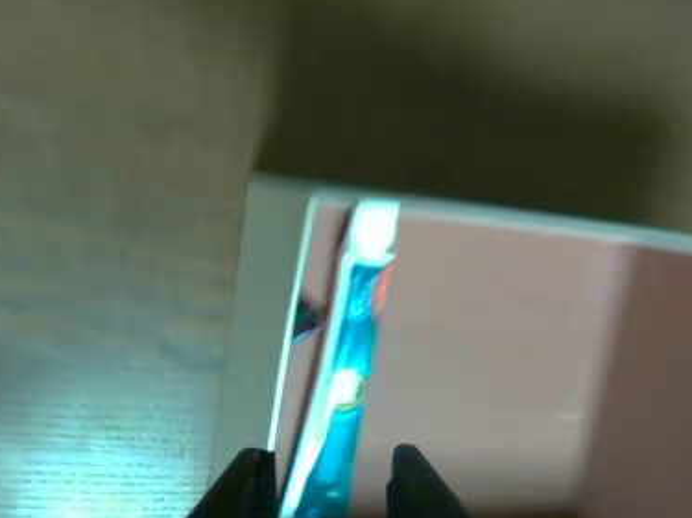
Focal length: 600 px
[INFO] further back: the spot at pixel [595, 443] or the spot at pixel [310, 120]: spot at pixel [595, 443]
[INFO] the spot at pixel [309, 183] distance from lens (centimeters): 25
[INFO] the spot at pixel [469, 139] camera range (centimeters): 27
